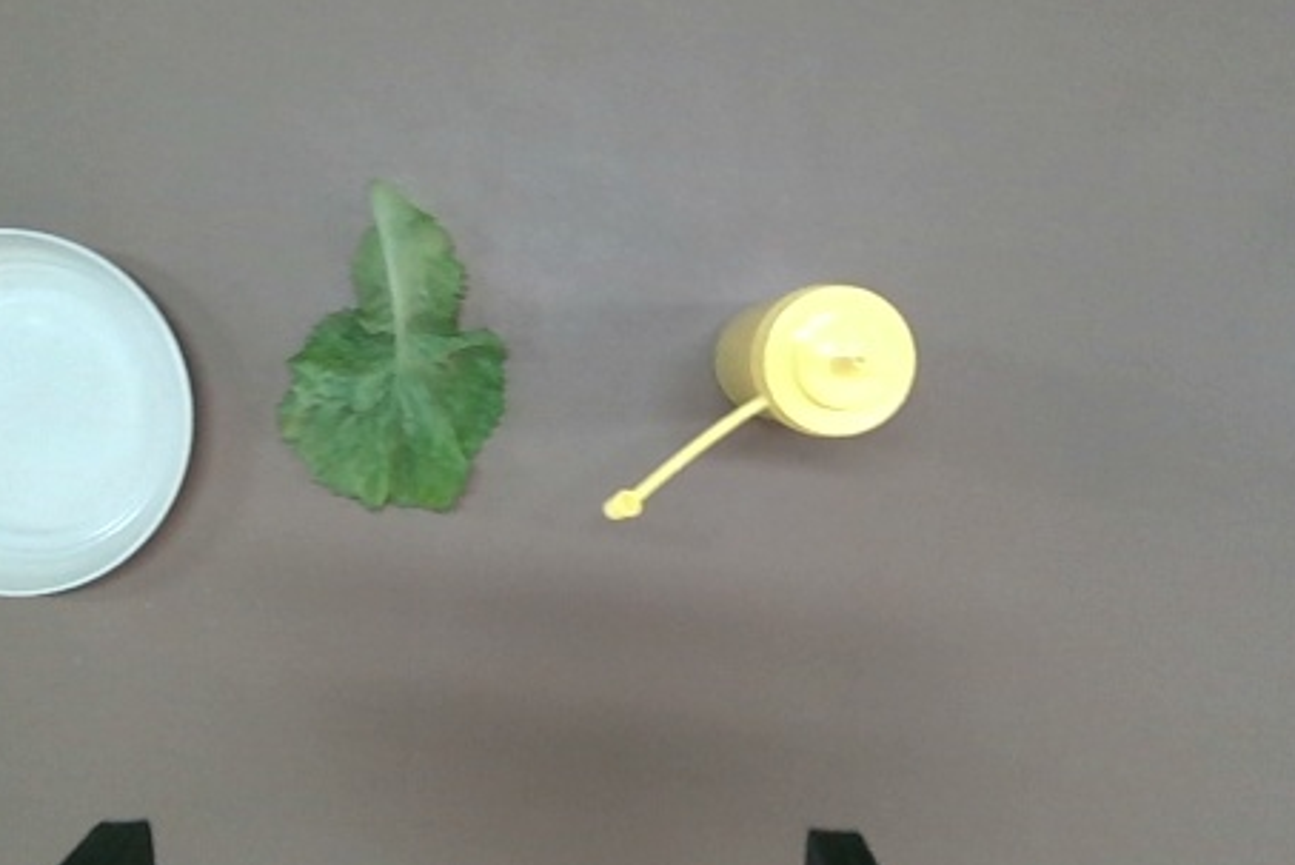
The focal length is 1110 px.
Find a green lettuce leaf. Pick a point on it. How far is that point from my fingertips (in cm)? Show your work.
Where the fingertips would meet: pixel (490, 858), depth ≈ 16.4 cm
Green lettuce leaf: pixel (395, 401), depth ≈ 59.5 cm
Ahead = object depth - fingertip depth = 59.5 - 16.4 = 43.1 cm
Right of the fingertips ≈ -8.0 cm
Down from the fingertips ≈ -8.9 cm
Distance = √(ahead² + right² + down²) = √(43.1² + (-8.0)² + (-8.9)²) = 44.7 cm
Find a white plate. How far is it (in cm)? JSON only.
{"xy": [7, 381], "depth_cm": 60.8}
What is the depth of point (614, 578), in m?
0.621
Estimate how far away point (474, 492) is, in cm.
61.8
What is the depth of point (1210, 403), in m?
0.609
